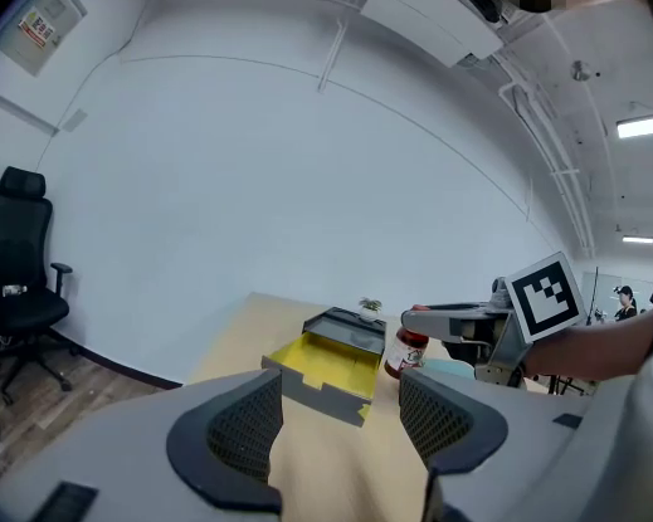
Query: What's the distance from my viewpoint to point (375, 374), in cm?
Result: about 35.7 cm
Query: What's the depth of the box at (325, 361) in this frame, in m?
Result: about 0.424 m
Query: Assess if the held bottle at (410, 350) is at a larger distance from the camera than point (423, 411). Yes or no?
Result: yes
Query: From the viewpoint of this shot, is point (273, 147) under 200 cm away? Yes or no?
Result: yes
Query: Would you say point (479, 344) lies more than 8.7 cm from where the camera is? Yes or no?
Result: yes
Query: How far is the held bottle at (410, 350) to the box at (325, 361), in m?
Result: about 0.282 m
